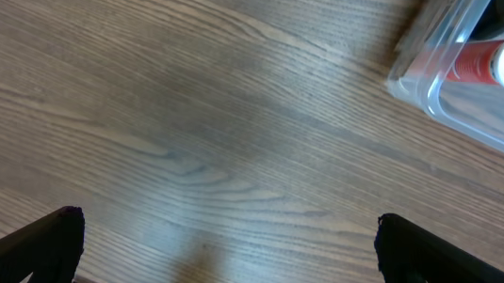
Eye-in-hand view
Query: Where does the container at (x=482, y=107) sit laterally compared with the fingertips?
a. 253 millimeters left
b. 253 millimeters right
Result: b
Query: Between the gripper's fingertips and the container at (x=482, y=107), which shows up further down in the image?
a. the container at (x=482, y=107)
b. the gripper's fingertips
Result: b
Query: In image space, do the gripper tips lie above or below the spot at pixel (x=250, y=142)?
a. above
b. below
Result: b
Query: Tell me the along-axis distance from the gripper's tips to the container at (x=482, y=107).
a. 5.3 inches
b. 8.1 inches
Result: b
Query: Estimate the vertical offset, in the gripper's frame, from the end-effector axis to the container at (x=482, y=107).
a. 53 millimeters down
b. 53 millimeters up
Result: a
